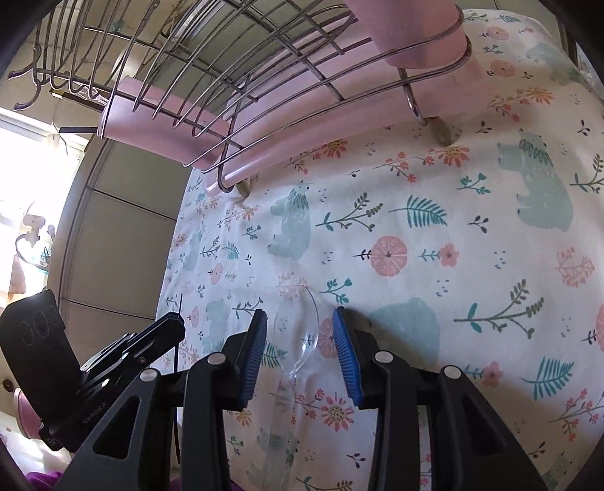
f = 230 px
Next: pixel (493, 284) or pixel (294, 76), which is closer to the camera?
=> pixel (493, 284)
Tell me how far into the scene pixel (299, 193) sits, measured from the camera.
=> 6.5 in
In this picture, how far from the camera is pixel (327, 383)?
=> 4.5 in
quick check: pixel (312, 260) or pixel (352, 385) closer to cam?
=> pixel (352, 385)
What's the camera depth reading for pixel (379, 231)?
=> 4.8 in
